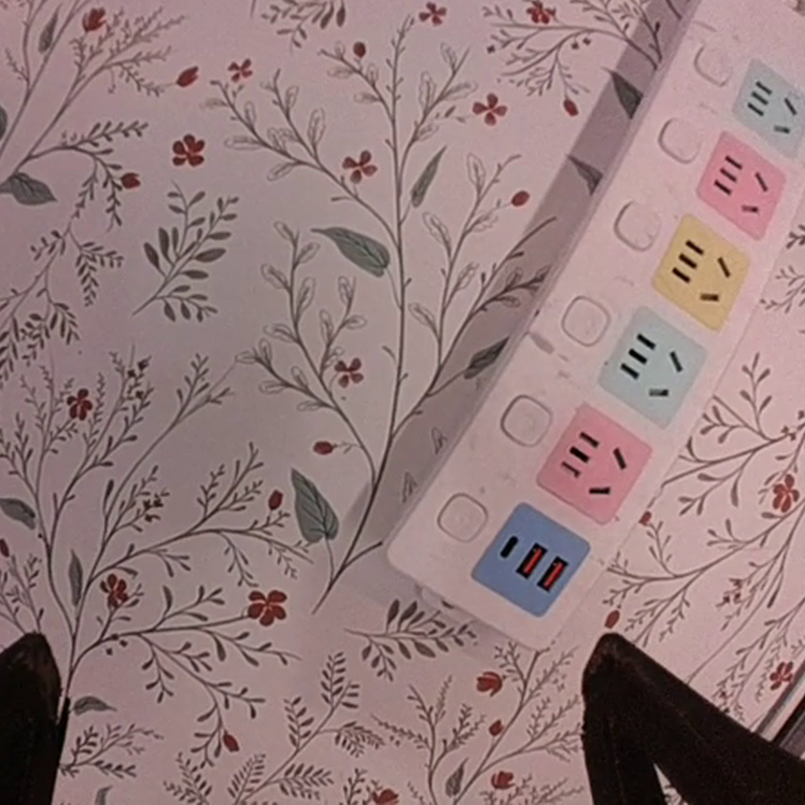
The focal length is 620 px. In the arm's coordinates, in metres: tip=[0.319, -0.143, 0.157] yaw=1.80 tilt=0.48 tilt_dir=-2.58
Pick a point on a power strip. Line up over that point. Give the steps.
Power strip: at (591, 407)
Where the gripper would land: (386, 496)
Gap right in the image ≈ 0.076 m
Gap up in the image ≈ 0.038 m
Image right, in the arm's axes = (cos(yaw), sin(yaw)) = (cos(1.80), sin(1.80)) = (-0.227, 0.974)
Image up, in the arm's axes = (-sin(yaw), cos(yaw)) = (-0.974, -0.227)
Move = gap right × image right + gap up × image up = 0.076 × (-0.227, 0.974) + 0.038 × (-0.974, -0.227) = (-0.054, 0.065) m
New position = tip + move = (0.319, -0.143) + (-0.054, 0.065) = (0.265, -0.078) m
Length of the move = √((-0.054)² + 0.065²) = 0.085 m
Lined up already (within 0.02 m)? 0.085 ≥ 0.02, so no
